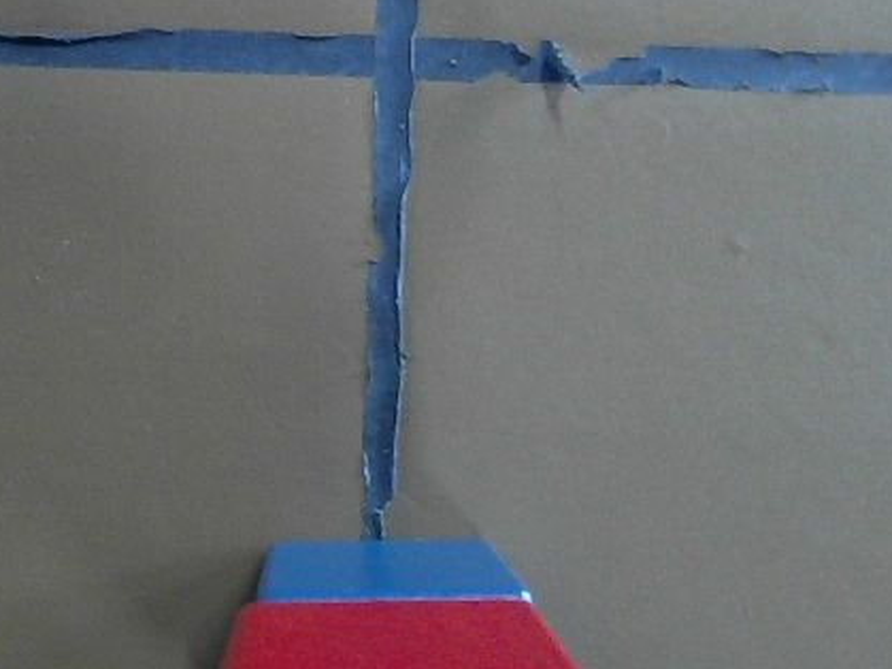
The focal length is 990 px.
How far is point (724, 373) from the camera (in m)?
0.228
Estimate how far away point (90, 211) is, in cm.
22.8
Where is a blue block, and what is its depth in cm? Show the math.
Pixel: (456, 574)
Endpoints: (262, 571), (511, 569)
Span in pixels = √((511 − 262)² + (571 − 569)²) = 249 px
Real span ≈ 5.0 cm
Distance = focal length × real span ÷ span in pixels = 990 × 5.0 ÷ 249 = 19.9 cm
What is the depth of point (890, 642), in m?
0.225
